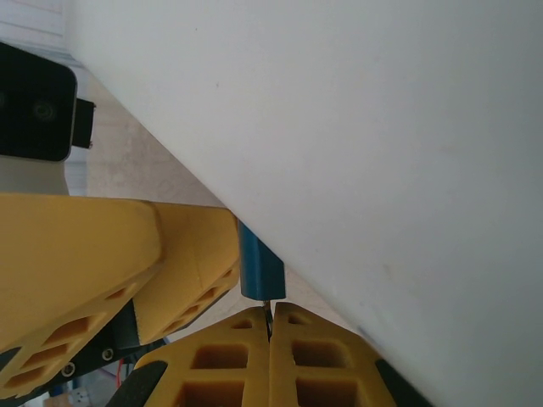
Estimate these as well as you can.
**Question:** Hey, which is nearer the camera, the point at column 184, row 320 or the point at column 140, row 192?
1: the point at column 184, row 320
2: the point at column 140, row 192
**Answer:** 1

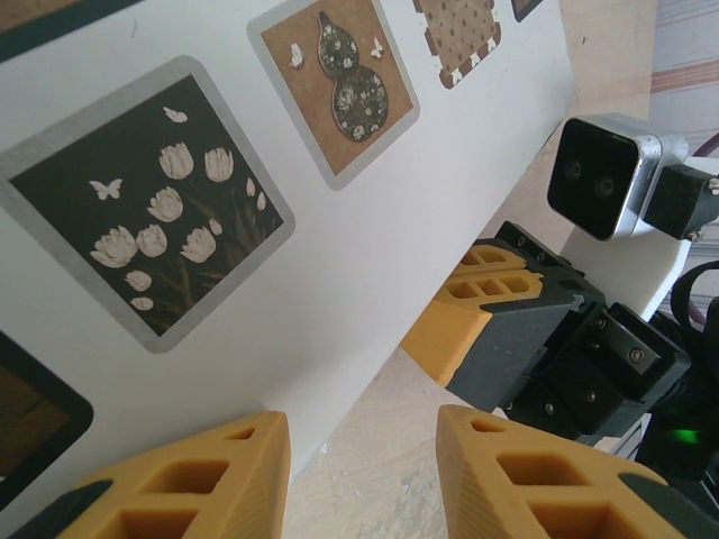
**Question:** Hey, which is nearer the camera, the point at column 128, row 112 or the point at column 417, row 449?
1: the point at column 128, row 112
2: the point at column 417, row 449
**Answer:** 1

